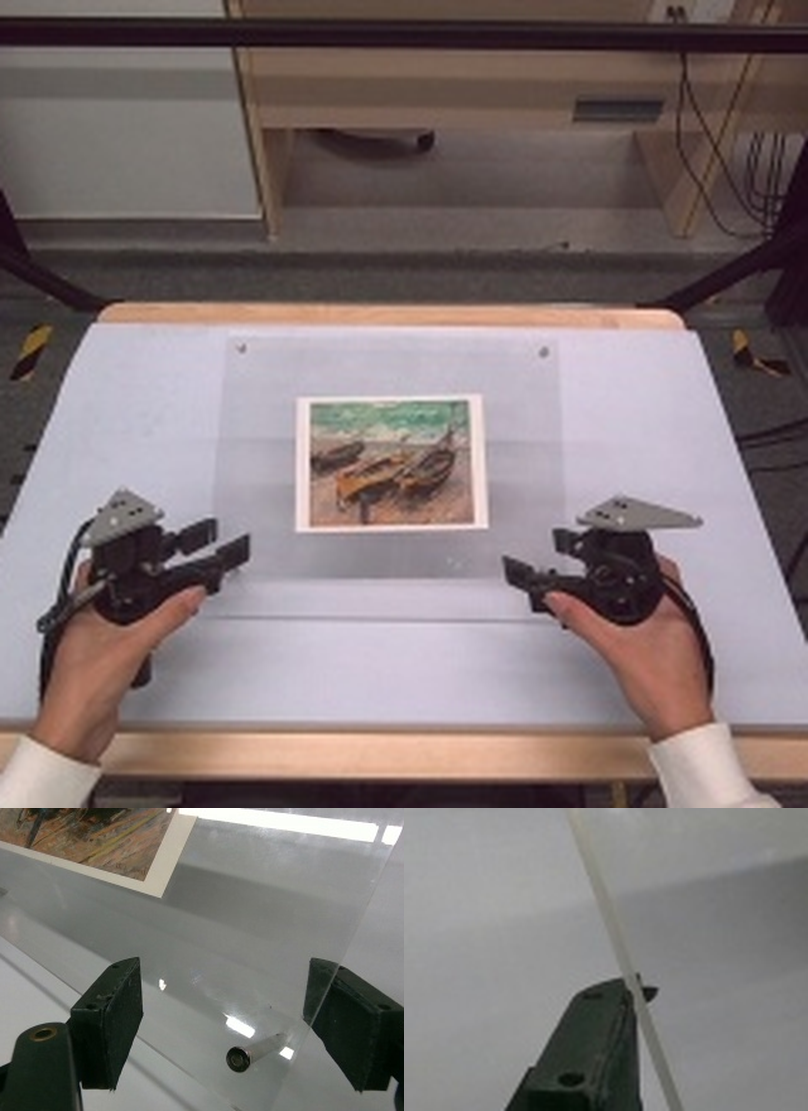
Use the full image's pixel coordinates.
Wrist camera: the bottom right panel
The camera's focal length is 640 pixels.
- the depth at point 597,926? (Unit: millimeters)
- 214 millimeters
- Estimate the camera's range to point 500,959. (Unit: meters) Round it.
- 0.20 meters
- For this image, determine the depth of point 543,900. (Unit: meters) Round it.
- 0.22 meters
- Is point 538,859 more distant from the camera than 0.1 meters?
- yes
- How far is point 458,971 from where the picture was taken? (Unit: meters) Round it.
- 0.19 meters
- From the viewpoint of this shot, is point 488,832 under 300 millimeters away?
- yes
